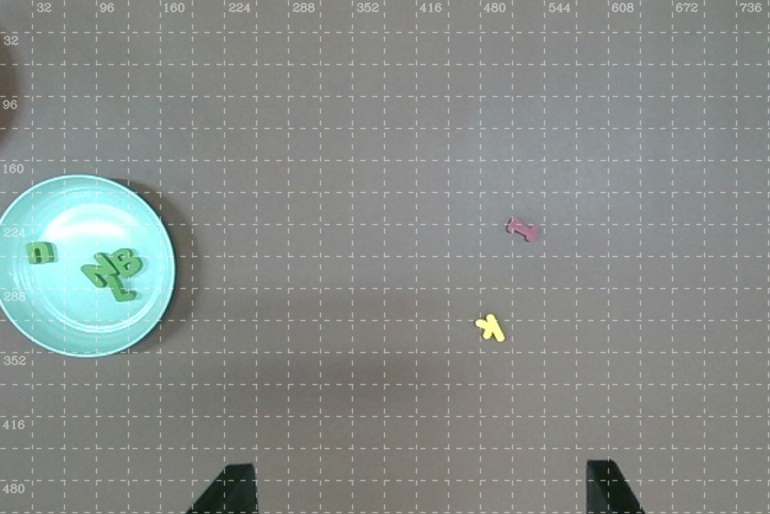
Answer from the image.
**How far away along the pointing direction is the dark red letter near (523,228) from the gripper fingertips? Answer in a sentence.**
The approach-axis offset between the TCP and the dark red letter near (523,228) is 43.8cm.

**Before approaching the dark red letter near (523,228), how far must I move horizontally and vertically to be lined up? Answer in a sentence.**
Lining the jaws up with the dark red letter near (523,228) requires a translation of 8.2cm right and 4.8cm up.

